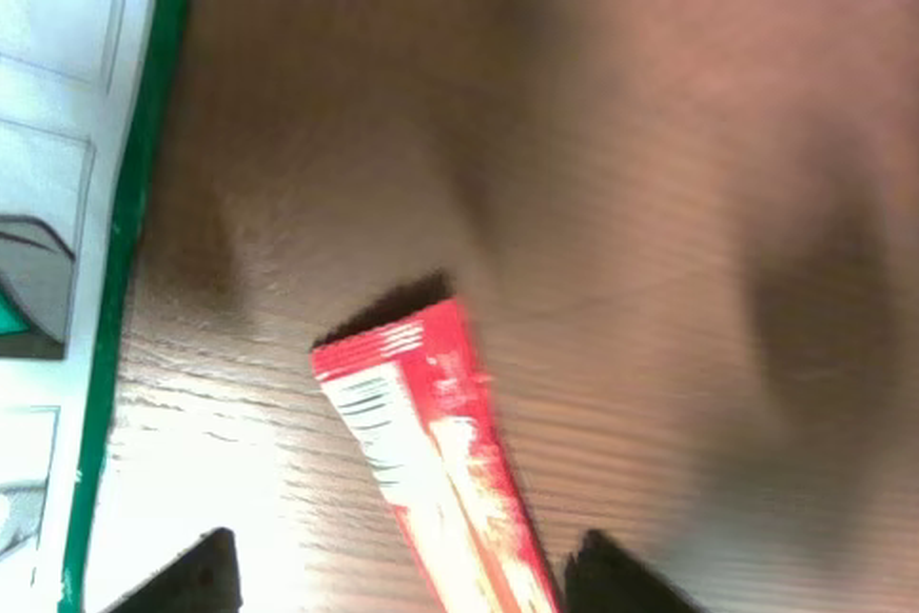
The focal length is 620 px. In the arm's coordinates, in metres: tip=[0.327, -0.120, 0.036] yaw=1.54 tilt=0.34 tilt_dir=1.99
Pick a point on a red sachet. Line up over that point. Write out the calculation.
Red sachet: pixel (398, 374)
Where the gripper would land: (328, 427)
Error right in the image ~ 0.016 m
Error up in the image ~ 0.013 m
Image right, in the arm's axes = (cos(yaw), sin(yaw)) = (cos(1.54), sin(1.54)) = (0.031, 1.000)
Image up, in the arm's axes = (-sin(yaw), cos(yaw)) = (-1.000, 0.031)
Move = error right * image right + error up * image up = 0.016 * (0.031, 1.000) + 0.013 * (-1.000, 0.031) = (-0.013, 0.016) m
Goal = tip + move = (0.327, -0.120) + (-0.013, 0.016) = (0.314, -0.104) m
Length of the move = sqrt((-0.013)**2 + 0.016**2) = 0.021 m
Already lined up (within 0.02 m)? 0.021 >= 0.02, so no
